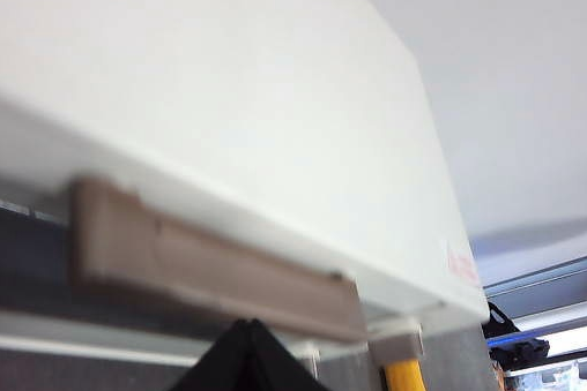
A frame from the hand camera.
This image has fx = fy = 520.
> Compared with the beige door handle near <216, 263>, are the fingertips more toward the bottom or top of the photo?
bottom
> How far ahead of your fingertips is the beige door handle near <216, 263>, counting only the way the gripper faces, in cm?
4.3
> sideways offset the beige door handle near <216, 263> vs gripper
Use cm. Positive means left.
+1.0
